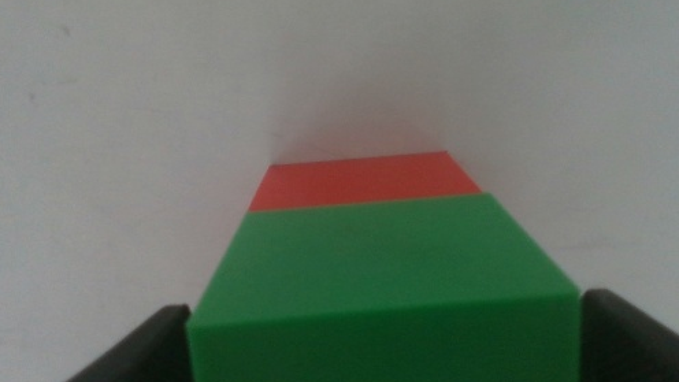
distance camera pixel [137, 247]
[a] 37.4 cm [b] 78.8 cm [c] 8.5 cm [d] 17.8 cm
=> [d]
Depth of pixel [540, 30] from the viewer?
[a] 16.7 cm [b] 10.1 cm [c] 46.1 cm [d] 27.8 cm
=> [a]
What's the depth to pixel [511, 84]?
[a] 2.1 cm [b] 17.0 cm [c] 4.2 cm [d] 8.5 cm
=> [b]
Q: distance between pixel [323, 278] and pixel [137, 247]?
[a] 6.7 cm [b] 4.6 cm [c] 3.2 cm [d] 9.6 cm
=> [d]
Any idea how far pixel [230, 210] is from pixel [511, 84]?
[a] 16.2 cm [b] 8.6 cm
=> [b]
How far does the camera sit from pixel [508, 144]?
[a] 37.7 cm [b] 3.7 cm [c] 17.4 cm [d] 8.1 cm
=> [c]
What's the additional depth of pixel [481, 119] compared with pixel [323, 278]?
[a] 7.5 cm [b] 10.6 cm
=> [a]
